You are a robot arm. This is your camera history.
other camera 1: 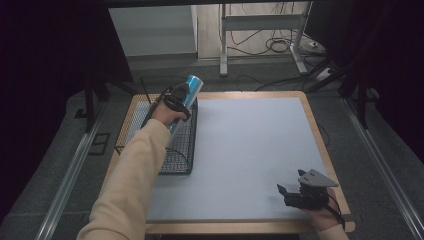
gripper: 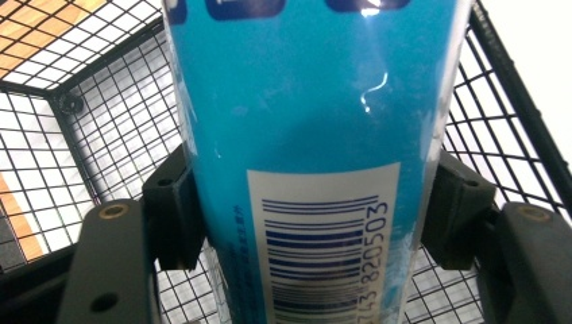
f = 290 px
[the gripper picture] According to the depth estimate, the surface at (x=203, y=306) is 7.4 in from the camera.
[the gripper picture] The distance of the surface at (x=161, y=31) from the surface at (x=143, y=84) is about 1.4 in.
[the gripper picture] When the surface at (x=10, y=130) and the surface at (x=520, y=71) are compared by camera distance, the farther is the surface at (x=10, y=130).
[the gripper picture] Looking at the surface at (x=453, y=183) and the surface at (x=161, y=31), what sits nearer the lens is the surface at (x=453, y=183).
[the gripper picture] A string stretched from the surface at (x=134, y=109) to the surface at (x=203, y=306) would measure 5.4 in.
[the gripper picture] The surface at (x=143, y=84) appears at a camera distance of 7.5 in.
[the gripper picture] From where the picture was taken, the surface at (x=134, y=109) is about 7.6 in away.
